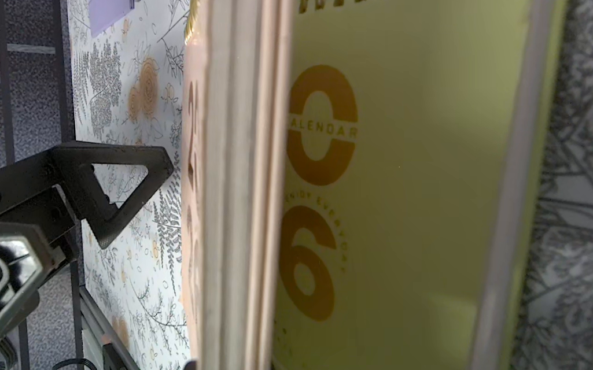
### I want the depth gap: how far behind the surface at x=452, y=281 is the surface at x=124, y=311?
Looks like 28.5 centimeters.

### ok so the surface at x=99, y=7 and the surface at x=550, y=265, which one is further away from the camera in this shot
It would be the surface at x=99, y=7.

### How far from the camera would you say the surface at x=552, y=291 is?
Depth: 10.1 centimeters.

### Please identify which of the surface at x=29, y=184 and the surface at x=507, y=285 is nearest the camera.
Pretty sure it's the surface at x=507, y=285.

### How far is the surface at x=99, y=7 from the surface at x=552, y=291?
41.8 centimeters

